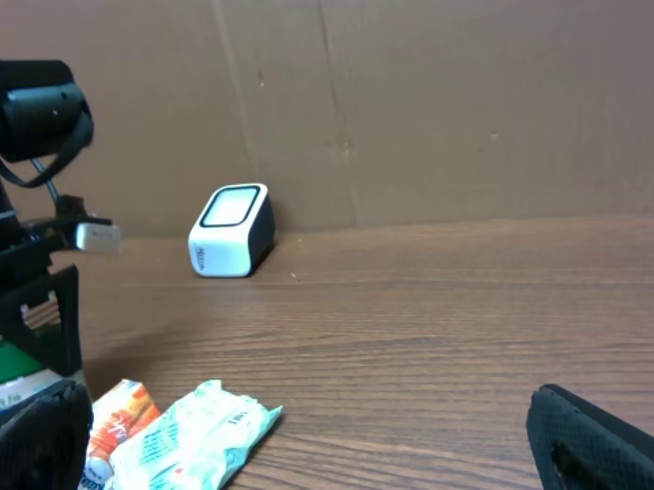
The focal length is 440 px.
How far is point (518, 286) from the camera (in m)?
0.448
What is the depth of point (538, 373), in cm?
33.8
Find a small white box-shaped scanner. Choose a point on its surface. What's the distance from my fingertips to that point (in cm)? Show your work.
Where the fingertips would meet: pixel (318, 405), depth: about 9.5 cm
Small white box-shaped scanner: pixel (230, 240), depth: about 56.1 cm
Forward = object depth - fingertip depth = 56.1 - 9.5 = 46.6 cm
Right of the fingertips: about -11.1 cm
Down from the fingertips: about -3.8 cm
Distance = sqrt(forward^2 + right^2 + down^2) = sqrt(46.6^2 + (-11.1)^2 + (-3.8)^2) = 48.1 cm
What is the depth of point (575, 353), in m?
0.350
